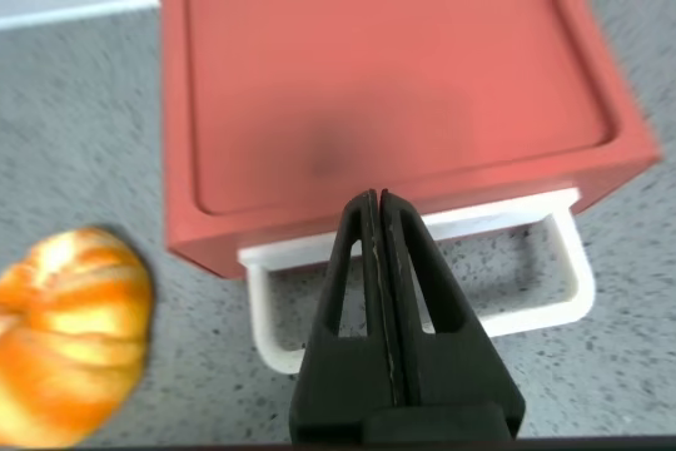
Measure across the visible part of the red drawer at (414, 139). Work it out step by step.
Actual span ≈ 19.6 cm
Edge pixels: (164, 139), (656, 139)
Span in pixels = 656 - 164 = 492 px
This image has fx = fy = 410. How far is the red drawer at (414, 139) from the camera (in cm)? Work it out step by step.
Depth = focal length × actual span / span in pixels = 410 × 19.6 / 492 = 16.3 cm
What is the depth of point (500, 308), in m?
0.21
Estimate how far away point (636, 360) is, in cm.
20.2
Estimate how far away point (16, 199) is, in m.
0.25
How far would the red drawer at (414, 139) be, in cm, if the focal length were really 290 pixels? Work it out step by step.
Depth = focal length × actual span / span in pixels = 290 × 19.6 / 492 = 11.6 cm
